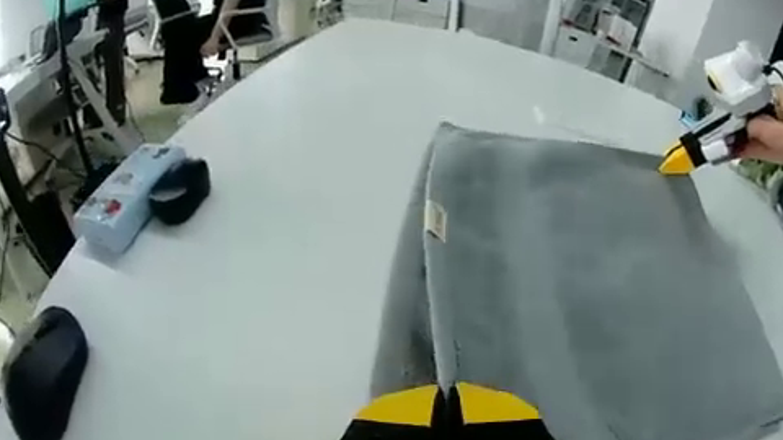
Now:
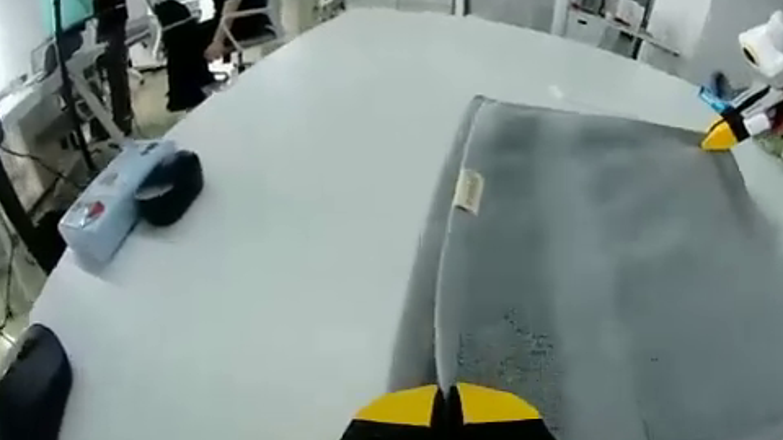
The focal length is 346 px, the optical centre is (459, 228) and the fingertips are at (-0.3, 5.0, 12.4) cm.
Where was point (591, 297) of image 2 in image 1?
[552, 317]
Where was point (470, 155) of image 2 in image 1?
[433, 183]
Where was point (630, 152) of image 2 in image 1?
[588, 176]
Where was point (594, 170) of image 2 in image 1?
[553, 194]
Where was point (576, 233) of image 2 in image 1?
[540, 251]
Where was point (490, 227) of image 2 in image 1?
[457, 250]
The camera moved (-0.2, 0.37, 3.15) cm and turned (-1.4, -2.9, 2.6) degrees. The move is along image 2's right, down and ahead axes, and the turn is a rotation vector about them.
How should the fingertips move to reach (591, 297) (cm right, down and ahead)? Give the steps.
Same point in image 1: (552, 317)
Lens distortion: too large to triangulate
Depth ≈ 17.8 cm
Right of the camera ≈ 7.3 cm
Down from the camera ≈ 3.8 cm
From the fingertips = (right, down, depth) - fingertips = (7.3, 3.8, 17.8) - (-0.3, 5.0, 12.4) = (7.6, -1.2, 5.4) cm
Would the fingertips close on that exact spot? no
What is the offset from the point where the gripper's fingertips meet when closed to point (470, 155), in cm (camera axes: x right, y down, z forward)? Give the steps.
Same point in image 1: (433, 183)
Lens distortion: too large to triangulate
Depth ≈ 26.6 cm
Right of the camera = (x - centre x) · depth / focal length = (470 - 459) · 26.6 / 346 = 0.8 cm
Down from the camera = (y - centre y) · depth / focal length = (155 - 228) · 26.6 / 346 = -5.6 cm
From the fingertips = (right, down, depth) - fingertips = (0.8, -5.6, 26.6) - (-0.3, 5.0, 12.4) = (1.1, -10.6, 14.2) cm
Would the fingertips close on that exact spot? no
